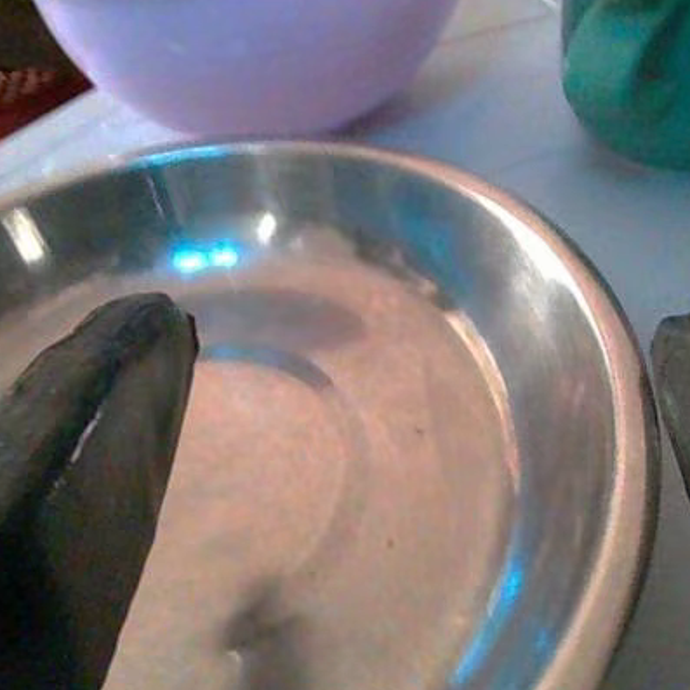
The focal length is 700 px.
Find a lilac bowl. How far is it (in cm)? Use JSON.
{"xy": [235, 18], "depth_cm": 17.6}
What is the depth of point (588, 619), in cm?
7.3
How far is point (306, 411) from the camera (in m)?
0.146
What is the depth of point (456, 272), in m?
0.148
